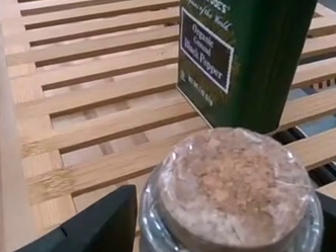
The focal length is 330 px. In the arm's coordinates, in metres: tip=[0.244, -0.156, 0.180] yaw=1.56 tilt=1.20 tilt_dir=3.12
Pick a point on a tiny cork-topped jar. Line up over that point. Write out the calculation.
Tiny cork-topped jar: at (228, 178)
Going straight down, the gripper lands at: (208, 236)
Offset right in the picture ≈ -0.002 m
Offset up in the picture ≈ -0.022 m (measured parallel to the ground, though from here the point appears above the landing spot)
Picture right, in the arm's axes = (cos(yaw), sin(yaw)) = (cos(1.56), sin(1.56)) = (0.011, 1.000)
Picture up, in the arm's axes = (-sin(yaw), cos(yaw)) = (-1.000, 0.011)
Move = offset right × picture right + offset up × picture up = -0.002 × (0.011, 1.000) + (-0.022) × (-1.000, 0.011) = (0.022, -0.002) m
Target = tip + move = (0.244, -0.156) + (0.022, -0.002) = (0.266, -0.158) m
Distance to move = √(0.022² + (-0.002)²) = 0.022 m
Lined up before the move (within 0.02 m)? 0.022 ≥ 0.02, so no
